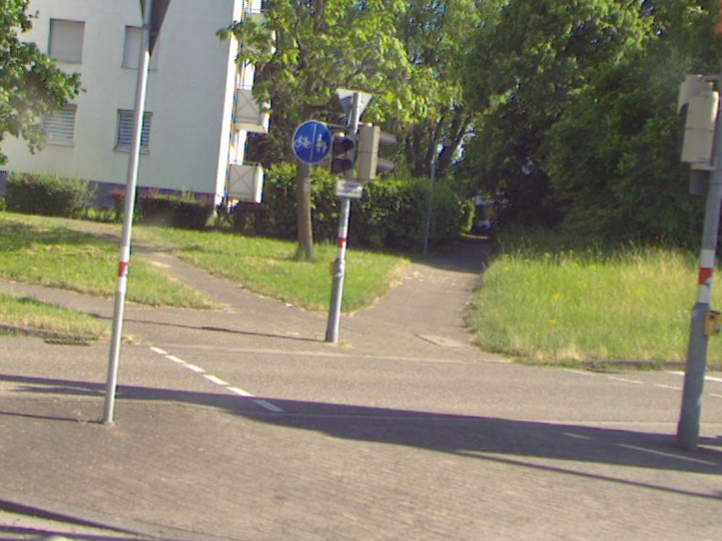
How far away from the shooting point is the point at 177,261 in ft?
69.8

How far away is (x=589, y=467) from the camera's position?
757 cm

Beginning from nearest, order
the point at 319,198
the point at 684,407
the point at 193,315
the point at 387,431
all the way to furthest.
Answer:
the point at 387,431, the point at 684,407, the point at 193,315, the point at 319,198

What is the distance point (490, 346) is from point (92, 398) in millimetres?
9236

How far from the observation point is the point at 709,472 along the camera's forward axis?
314 inches

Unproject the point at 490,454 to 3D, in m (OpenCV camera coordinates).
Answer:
(0.96, 1.33, 7.53)

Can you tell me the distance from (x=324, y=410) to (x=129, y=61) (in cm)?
2718

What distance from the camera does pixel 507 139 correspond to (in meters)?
48.7

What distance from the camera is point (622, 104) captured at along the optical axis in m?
31.5

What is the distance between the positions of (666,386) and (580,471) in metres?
6.93

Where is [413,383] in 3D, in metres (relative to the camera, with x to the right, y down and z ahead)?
(0.57, 1.21, 11.11)

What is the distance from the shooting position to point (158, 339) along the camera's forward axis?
12.5m

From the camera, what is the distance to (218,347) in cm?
1255

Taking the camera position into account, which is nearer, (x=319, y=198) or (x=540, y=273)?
(x=540, y=273)

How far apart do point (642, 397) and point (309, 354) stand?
4149 millimetres

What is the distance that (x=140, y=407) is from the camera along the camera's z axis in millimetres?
7156

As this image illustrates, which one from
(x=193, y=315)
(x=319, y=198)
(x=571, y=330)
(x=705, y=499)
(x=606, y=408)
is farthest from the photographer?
(x=319, y=198)

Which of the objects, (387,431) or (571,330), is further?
(571,330)

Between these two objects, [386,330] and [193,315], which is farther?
[386,330]

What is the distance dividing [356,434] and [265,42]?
16.3 metres

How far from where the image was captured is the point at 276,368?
11.0m

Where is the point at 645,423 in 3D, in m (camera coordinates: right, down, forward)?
(2.75, 1.44, 9.96)

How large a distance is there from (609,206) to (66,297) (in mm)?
21300
